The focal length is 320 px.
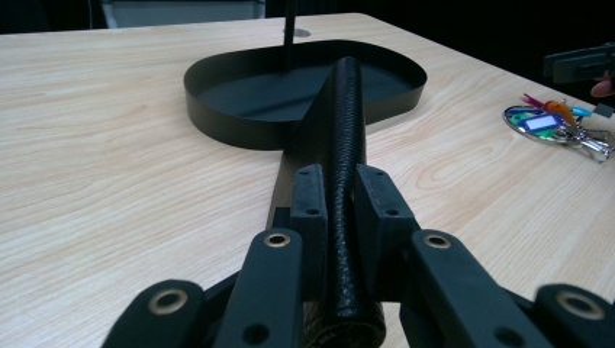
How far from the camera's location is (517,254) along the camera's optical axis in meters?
0.222

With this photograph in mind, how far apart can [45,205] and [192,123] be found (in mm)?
129

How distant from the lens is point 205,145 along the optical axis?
0.886 ft

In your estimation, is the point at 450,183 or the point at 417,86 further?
the point at 417,86

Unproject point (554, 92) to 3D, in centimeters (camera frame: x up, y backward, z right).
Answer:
(12.9, -49.0, 38.8)

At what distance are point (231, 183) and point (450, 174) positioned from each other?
0.635 feet

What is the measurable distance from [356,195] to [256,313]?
0.061 metres

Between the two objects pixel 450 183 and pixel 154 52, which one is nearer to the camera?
pixel 450 183

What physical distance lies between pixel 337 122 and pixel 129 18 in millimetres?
1572

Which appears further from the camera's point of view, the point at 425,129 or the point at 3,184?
the point at 425,129

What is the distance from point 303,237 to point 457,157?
277 millimetres

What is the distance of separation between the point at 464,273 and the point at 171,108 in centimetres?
30.9

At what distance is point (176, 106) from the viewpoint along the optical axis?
312mm

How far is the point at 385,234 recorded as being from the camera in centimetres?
7.6

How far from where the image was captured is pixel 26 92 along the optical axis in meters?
0.297

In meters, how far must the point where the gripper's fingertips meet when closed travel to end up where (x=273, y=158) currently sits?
0.163

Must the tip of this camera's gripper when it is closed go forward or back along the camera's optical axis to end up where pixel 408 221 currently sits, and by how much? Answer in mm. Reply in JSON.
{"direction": "back", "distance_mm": 38}

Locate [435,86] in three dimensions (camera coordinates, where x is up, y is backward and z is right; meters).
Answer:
(0.125, -0.445, 0.182)

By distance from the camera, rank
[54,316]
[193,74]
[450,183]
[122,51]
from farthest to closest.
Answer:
[122,51], [193,74], [450,183], [54,316]

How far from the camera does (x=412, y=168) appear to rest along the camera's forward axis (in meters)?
0.285

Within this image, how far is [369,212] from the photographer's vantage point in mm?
85

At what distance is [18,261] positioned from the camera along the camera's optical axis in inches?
6.71

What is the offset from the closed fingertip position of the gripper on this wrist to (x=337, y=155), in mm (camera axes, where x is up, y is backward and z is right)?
(16, -29, 4)

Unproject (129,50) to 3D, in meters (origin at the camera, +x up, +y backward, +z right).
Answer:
(0.159, -0.400, -0.228)

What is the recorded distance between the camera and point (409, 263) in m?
0.074

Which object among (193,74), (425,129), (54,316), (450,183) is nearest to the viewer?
(54,316)

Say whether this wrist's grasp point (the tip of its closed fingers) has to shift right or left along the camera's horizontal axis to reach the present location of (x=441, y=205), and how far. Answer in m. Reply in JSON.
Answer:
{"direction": "right", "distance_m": 0.098}
